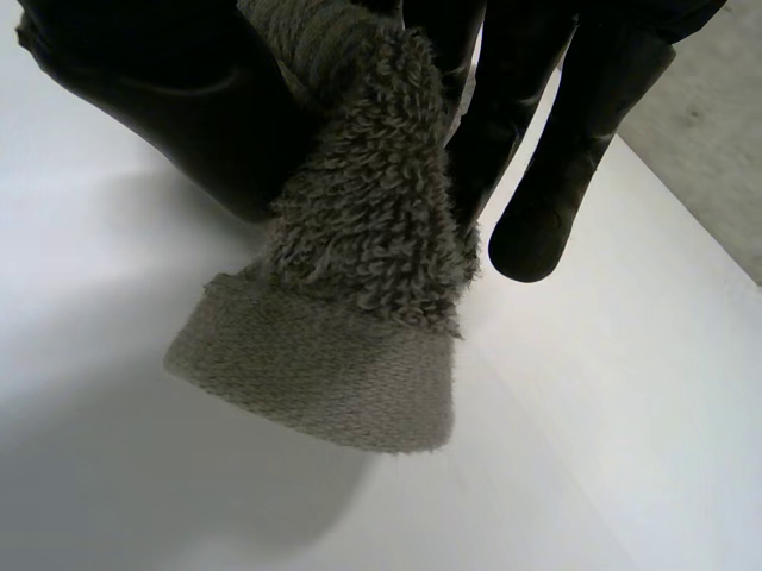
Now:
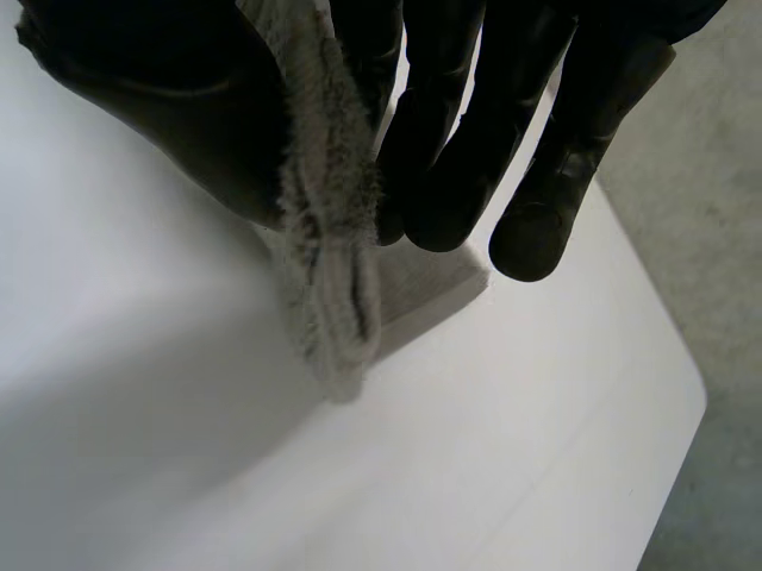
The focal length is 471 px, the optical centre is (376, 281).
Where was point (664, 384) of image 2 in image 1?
out of view
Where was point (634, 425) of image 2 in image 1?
out of view
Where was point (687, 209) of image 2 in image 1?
out of view
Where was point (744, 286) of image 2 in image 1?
out of view
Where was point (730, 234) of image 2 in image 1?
out of view
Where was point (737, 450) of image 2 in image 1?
out of view
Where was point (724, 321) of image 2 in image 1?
out of view
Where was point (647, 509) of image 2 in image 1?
out of view
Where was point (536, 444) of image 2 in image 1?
out of view
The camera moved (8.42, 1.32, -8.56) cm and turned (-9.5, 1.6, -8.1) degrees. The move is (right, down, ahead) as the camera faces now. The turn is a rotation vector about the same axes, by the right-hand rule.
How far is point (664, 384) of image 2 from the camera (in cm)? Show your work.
In image 1: out of view, so can't triangulate
Depth ≈ 57.6 cm
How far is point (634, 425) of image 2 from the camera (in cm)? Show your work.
In image 1: out of view, so can't triangulate
Depth ≈ 49.2 cm
